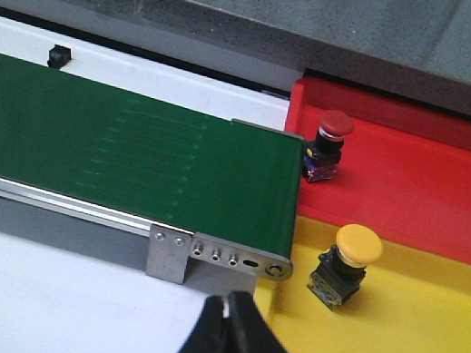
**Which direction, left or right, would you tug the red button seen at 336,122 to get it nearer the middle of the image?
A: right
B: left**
B

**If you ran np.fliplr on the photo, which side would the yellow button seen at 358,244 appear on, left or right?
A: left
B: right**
A

